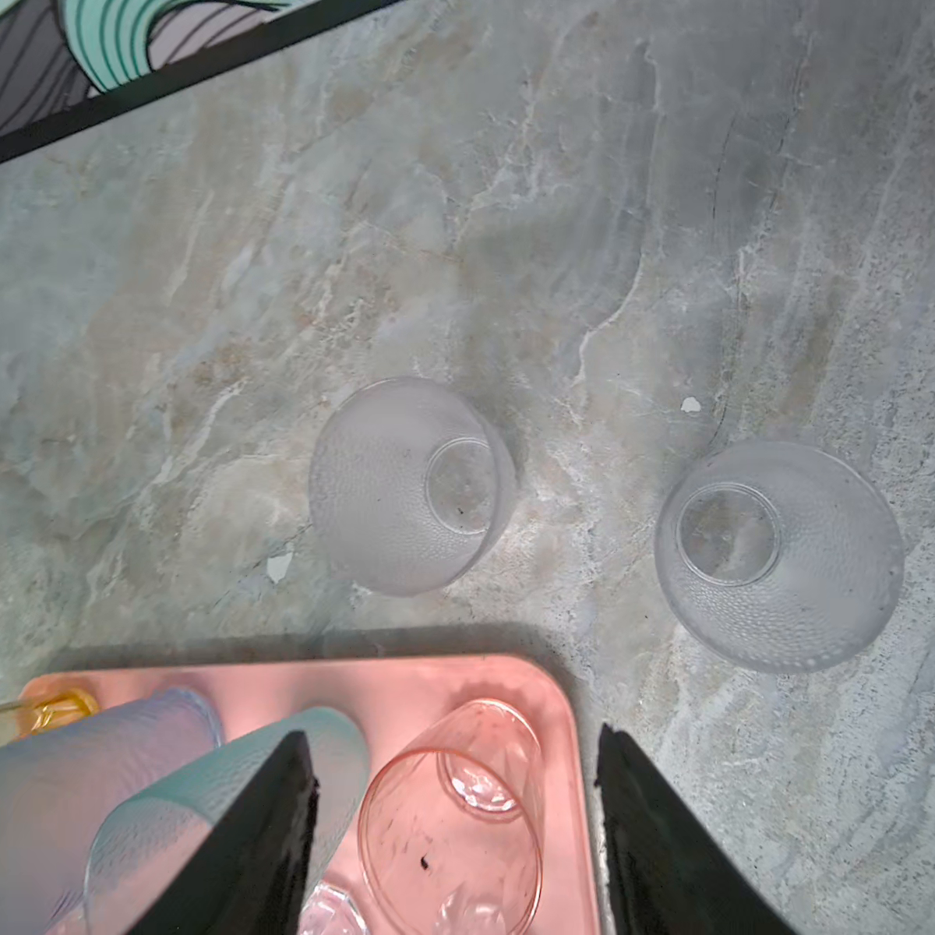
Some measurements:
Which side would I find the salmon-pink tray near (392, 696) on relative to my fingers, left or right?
left

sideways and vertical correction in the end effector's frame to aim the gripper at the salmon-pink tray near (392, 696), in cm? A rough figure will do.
3 cm to the left; 15 cm down

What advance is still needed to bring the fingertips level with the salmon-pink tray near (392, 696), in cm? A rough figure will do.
15 cm

